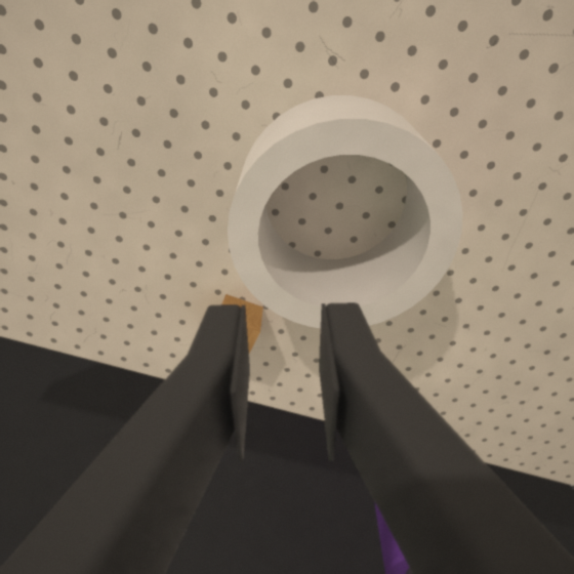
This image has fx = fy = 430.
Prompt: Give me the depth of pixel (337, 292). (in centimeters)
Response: 22.2 centimeters

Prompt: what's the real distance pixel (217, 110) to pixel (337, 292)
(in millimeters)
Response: 108 millimeters

